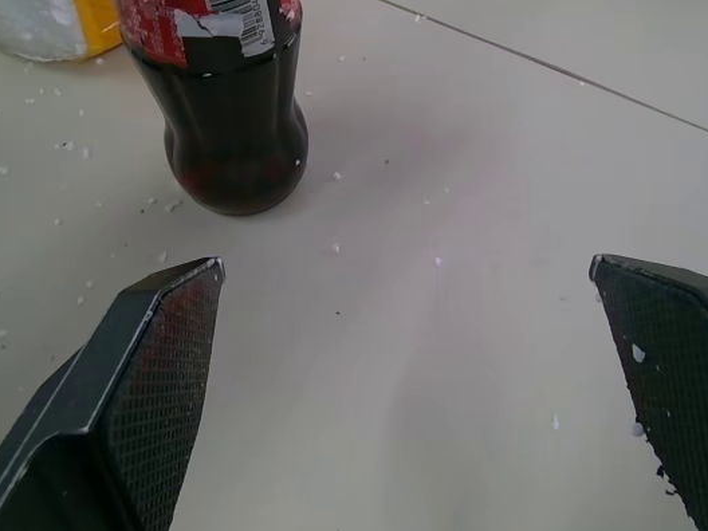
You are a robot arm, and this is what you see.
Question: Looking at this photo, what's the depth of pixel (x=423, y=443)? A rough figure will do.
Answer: 18 cm

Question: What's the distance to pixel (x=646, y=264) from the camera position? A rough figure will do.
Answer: 9 cm

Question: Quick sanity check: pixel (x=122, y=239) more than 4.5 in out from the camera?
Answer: yes

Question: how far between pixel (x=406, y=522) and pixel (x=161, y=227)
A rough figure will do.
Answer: 14 cm

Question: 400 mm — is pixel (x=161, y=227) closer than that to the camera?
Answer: yes

